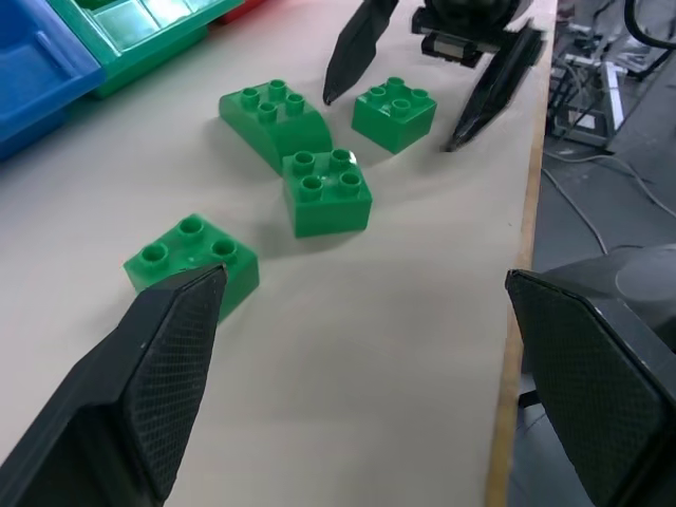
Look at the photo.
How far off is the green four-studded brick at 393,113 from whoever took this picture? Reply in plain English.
Relative to the camera, the green four-studded brick at 393,113 sits at a depth of 212 millimeters.
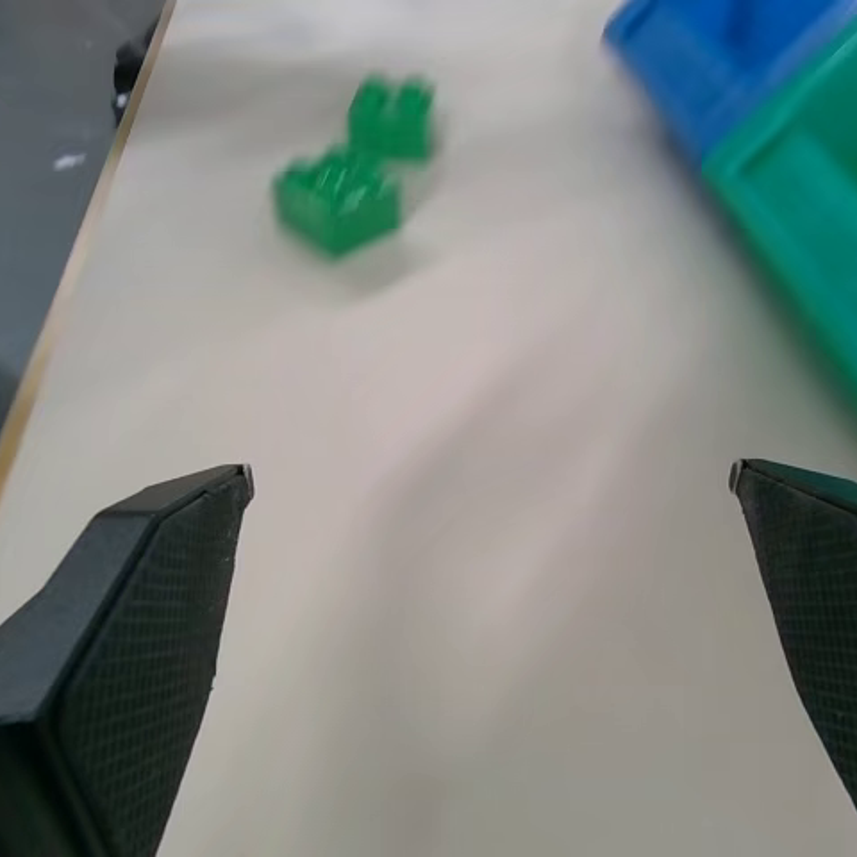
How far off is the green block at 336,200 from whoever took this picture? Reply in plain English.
Relative to the camera, the green block at 336,200 sits at a depth of 223 millimeters.
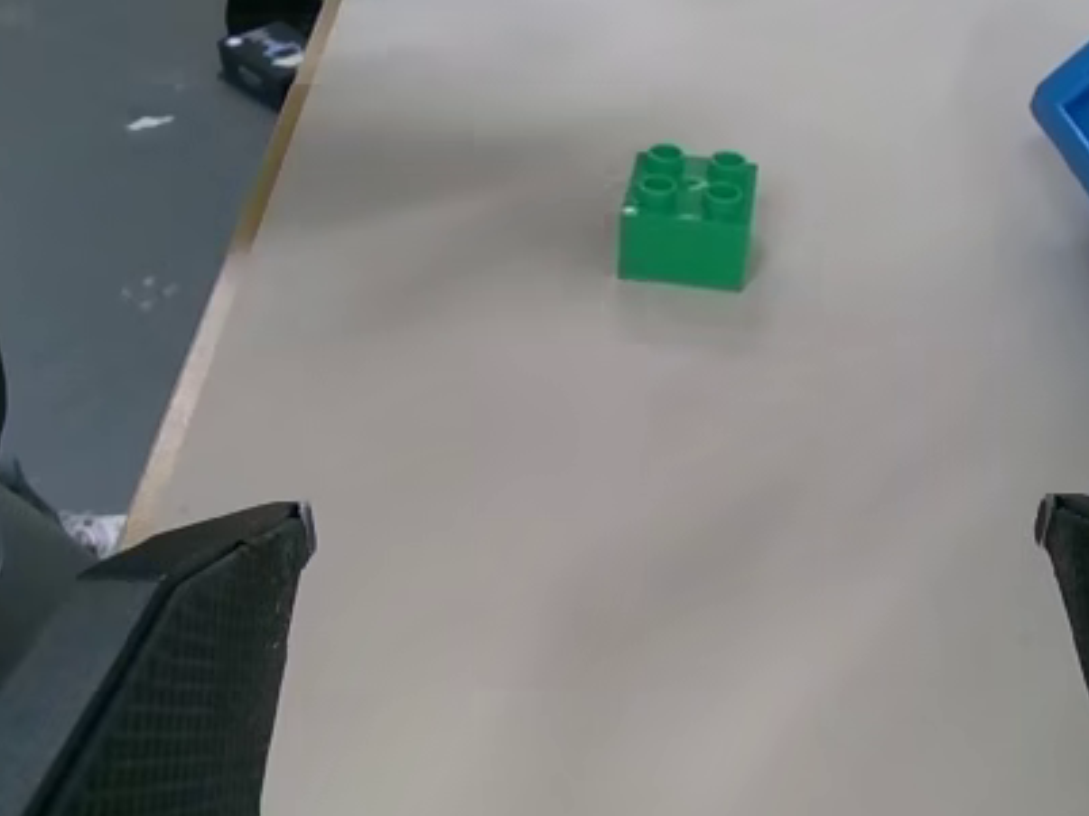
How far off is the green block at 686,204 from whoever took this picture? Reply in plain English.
Relative to the camera, the green block at 686,204 sits at a depth of 259 millimeters.
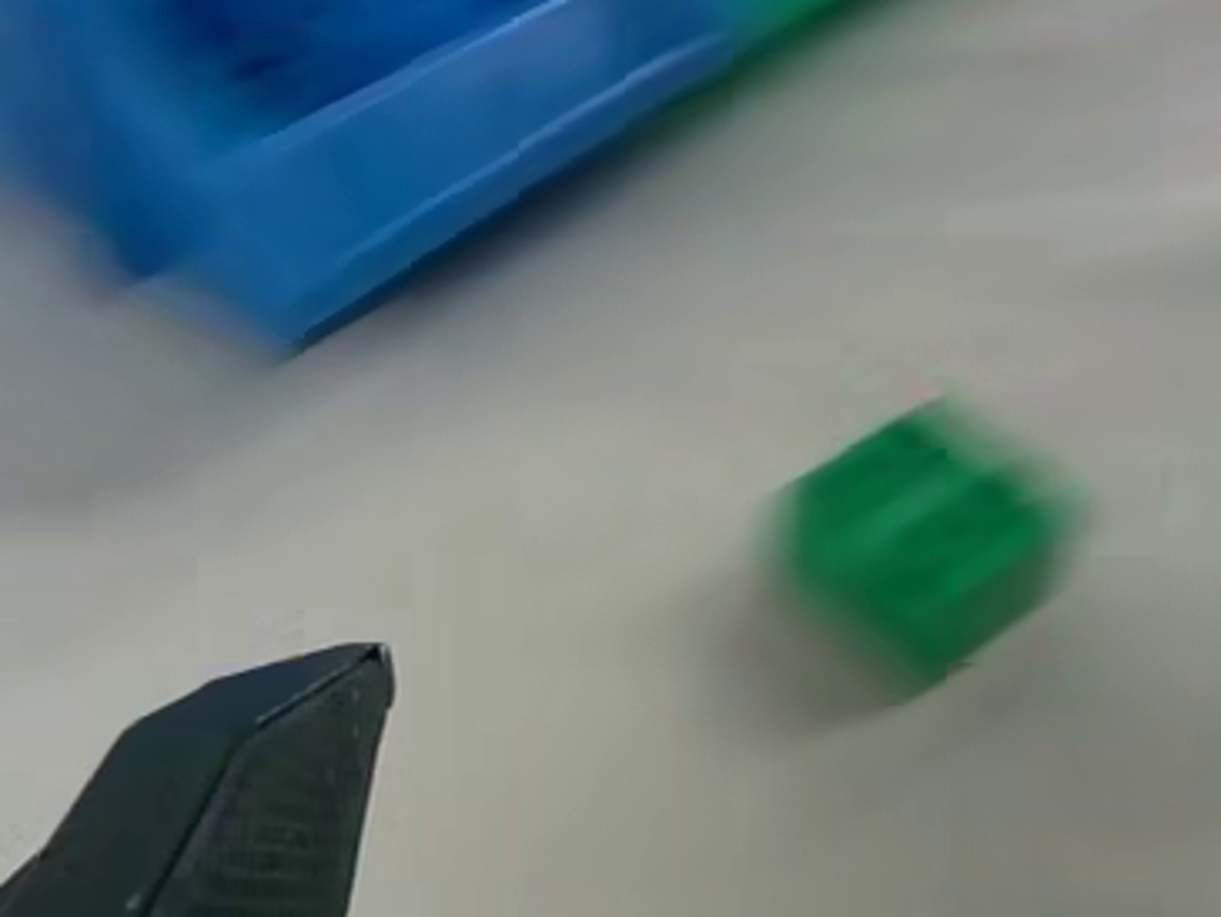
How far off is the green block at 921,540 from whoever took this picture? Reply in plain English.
Relative to the camera, the green block at 921,540 sits at a depth of 195 millimeters.
